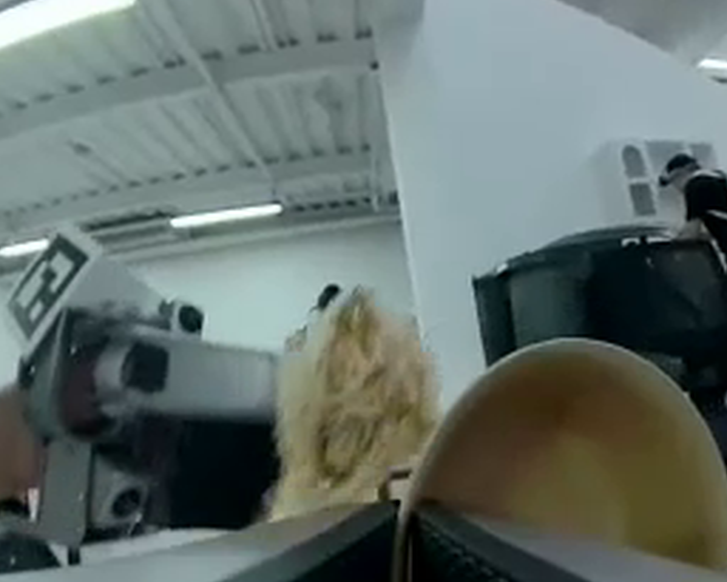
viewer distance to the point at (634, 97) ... 104 inches
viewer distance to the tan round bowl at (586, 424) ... 5 inches
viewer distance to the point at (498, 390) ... 5 inches
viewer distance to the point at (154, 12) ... 78 inches
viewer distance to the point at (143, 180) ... 159 inches
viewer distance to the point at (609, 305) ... 49 inches
